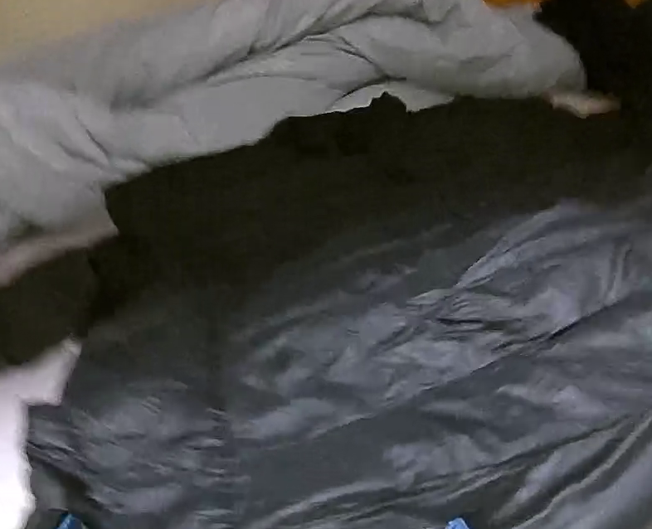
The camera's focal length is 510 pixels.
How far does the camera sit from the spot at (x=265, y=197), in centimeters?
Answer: That's 44.2 cm.
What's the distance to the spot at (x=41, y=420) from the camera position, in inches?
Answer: Roughly 7.7 in from the viewpoint.
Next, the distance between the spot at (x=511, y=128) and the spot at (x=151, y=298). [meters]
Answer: Somewhere around 0.391 m.
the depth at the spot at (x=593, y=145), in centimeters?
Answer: Its depth is about 44.2 cm.
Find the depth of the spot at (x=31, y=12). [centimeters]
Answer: Roughly 81.1 cm.
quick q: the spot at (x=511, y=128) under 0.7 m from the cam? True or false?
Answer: True.
